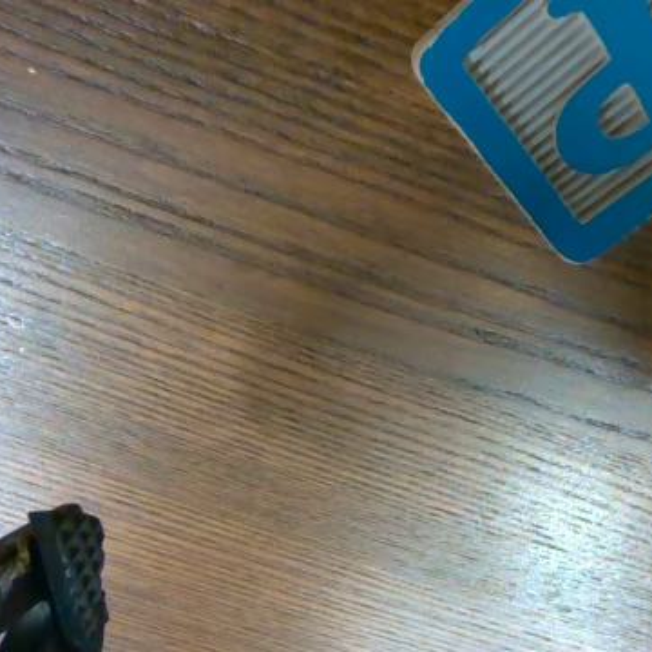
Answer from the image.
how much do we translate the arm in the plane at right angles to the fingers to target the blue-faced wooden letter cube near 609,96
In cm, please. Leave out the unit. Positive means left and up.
-2.3, +6.7
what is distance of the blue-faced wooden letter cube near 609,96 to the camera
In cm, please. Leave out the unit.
6.0
